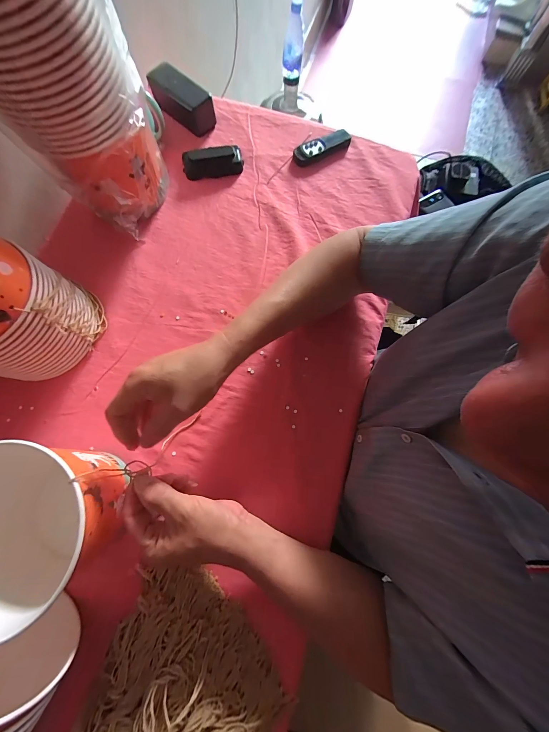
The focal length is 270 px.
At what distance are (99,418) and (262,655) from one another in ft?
1.233

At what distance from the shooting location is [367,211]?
1.614ft

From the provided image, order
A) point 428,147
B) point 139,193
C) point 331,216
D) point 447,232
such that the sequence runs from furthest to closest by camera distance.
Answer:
point 428,147
point 331,216
point 139,193
point 447,232

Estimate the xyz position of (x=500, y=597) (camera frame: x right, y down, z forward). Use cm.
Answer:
(16.5, 16.8, 19.5)

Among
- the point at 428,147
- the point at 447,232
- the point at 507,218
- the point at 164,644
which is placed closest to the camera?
the point at 507,218

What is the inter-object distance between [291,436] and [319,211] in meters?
0.400

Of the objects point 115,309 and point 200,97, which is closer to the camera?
point 115,309

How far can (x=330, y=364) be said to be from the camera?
1.378 feet

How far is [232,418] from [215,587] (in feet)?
0.700

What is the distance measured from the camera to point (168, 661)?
29.2 cm

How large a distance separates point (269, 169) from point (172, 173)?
7.07 inches

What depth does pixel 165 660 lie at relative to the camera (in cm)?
29.2

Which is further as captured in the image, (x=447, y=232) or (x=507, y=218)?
(x=447, y=232)

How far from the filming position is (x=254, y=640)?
13.08 inches

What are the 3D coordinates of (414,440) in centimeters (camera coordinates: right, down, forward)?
(14.9, 8.0, 28.5)

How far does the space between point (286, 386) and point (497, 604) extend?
0.295 m

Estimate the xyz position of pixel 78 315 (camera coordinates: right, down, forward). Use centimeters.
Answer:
(-28.3, -7.4, 38.7)

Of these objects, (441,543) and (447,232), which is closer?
(441,543)

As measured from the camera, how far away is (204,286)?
0.447m

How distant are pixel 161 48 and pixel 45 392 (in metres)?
1.007

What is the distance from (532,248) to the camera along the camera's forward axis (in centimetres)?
20.1

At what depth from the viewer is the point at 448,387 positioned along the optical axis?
0.250 meters

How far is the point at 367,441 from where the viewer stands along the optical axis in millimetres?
347
